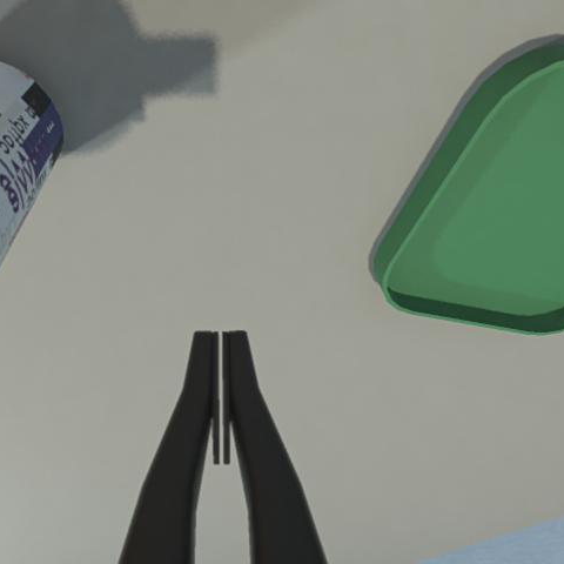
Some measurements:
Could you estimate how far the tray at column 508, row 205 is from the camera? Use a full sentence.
The distance from the camera to the tray at column 508, row 205 is 9.1 inches.
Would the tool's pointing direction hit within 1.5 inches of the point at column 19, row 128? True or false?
False
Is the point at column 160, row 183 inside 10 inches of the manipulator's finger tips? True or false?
True
